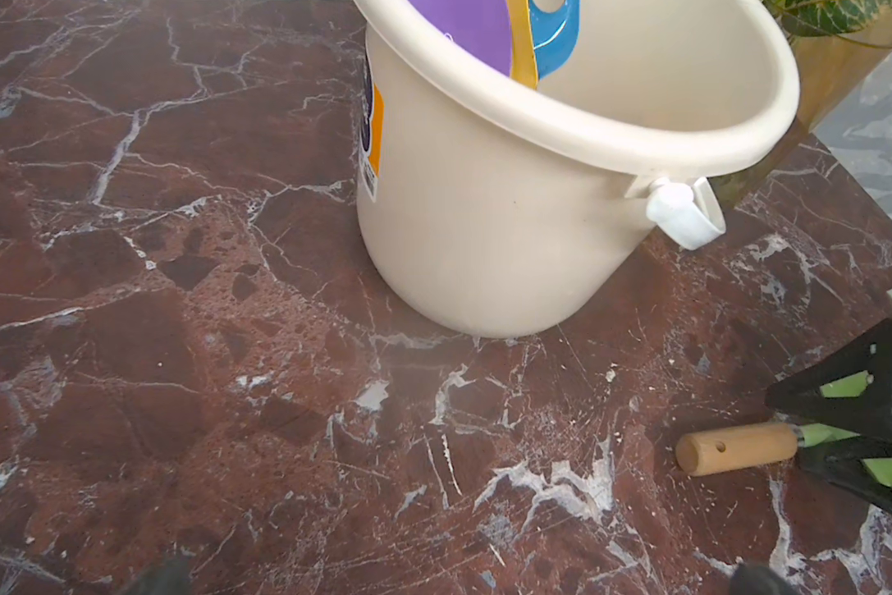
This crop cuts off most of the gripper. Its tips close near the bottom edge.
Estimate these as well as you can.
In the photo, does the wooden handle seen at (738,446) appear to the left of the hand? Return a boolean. False
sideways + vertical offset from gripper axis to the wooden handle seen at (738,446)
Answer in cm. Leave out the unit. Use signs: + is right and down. [17.0, 14.3]
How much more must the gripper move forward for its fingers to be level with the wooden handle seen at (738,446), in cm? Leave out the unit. 18.9
